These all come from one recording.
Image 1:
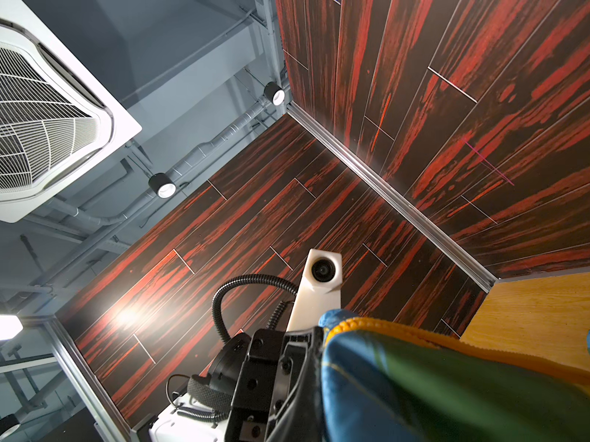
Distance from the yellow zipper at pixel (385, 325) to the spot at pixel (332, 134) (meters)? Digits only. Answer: 0.909
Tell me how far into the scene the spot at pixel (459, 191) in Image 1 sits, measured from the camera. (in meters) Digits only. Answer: 0.599
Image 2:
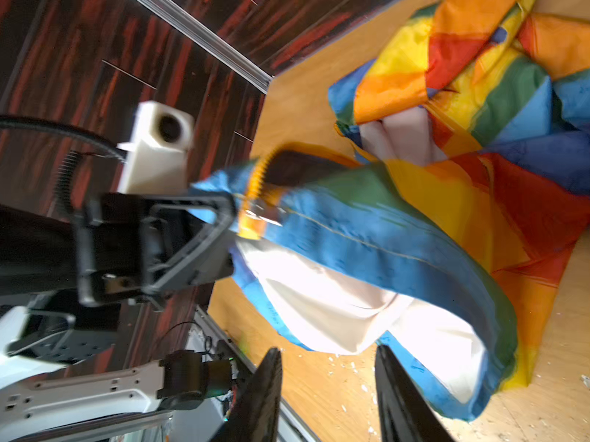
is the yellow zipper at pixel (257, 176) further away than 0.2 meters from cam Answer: no
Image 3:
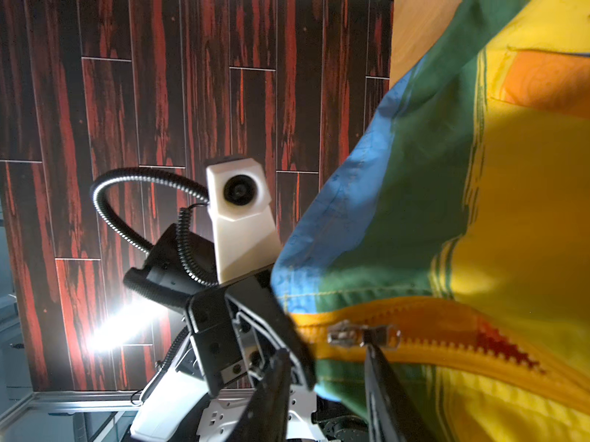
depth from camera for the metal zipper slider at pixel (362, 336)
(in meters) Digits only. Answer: 0.098
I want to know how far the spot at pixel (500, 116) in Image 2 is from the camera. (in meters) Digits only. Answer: 0.241
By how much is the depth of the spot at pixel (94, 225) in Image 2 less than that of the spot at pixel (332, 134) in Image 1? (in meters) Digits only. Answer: 0.753
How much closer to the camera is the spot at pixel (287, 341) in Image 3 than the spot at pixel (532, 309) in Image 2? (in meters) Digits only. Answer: 0.084
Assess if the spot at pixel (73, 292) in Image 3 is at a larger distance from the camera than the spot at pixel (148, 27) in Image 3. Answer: yes
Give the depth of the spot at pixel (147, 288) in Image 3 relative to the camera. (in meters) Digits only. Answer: 0.227
